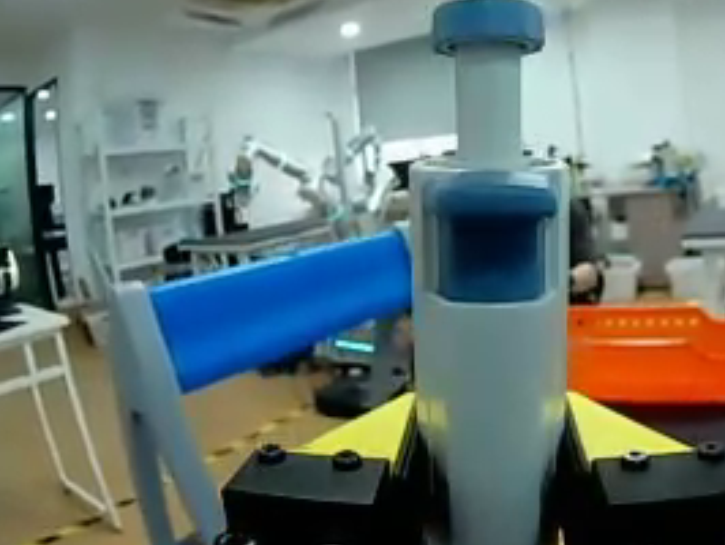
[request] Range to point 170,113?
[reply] 16.2 ft
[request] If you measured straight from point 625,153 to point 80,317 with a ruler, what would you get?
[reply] 16.5 ft
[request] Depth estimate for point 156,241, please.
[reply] 15.8 ft
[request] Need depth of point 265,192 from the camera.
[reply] 18.6 ft
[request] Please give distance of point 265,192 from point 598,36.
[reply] 11.6 ft
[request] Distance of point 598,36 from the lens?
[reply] 15.5 ft
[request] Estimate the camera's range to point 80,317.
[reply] 14.7 ft
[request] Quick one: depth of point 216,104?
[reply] 17.4 ft
